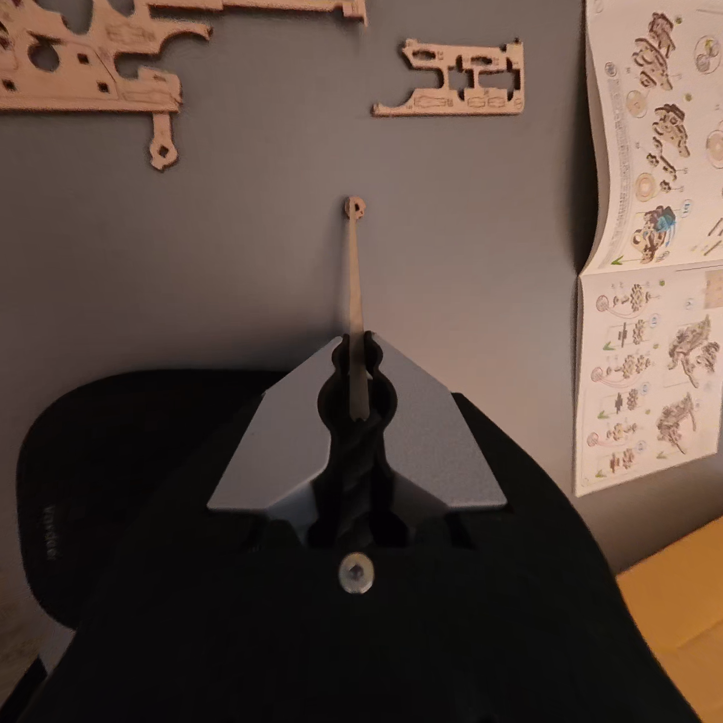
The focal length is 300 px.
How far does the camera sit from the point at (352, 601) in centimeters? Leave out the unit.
4.7
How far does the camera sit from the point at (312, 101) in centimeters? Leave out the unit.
13.8
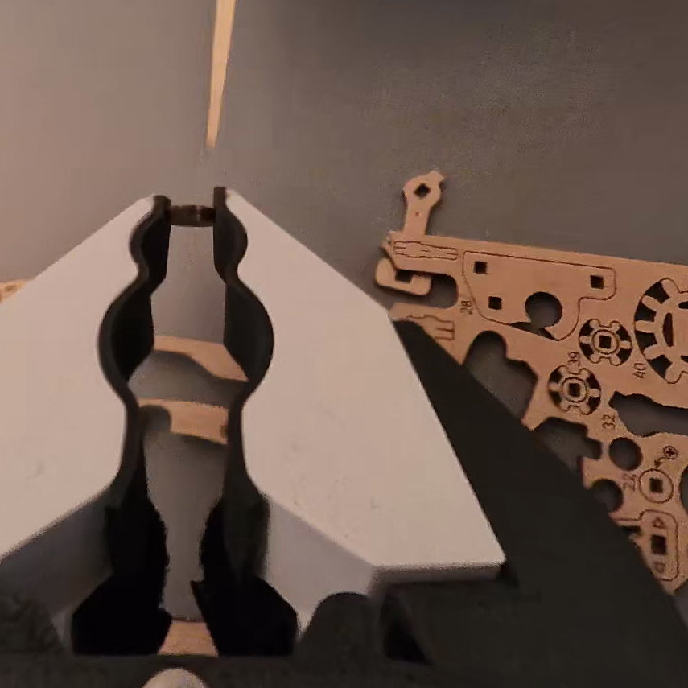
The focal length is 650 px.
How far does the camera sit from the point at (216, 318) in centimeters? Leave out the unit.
17.4
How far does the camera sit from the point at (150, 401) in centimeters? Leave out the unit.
16.7
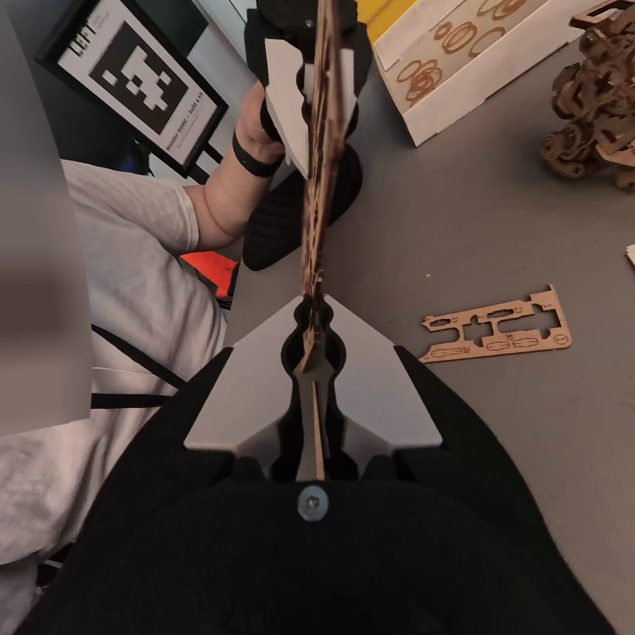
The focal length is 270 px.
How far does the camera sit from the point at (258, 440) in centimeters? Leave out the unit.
6.6
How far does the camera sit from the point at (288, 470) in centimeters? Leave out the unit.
19.1
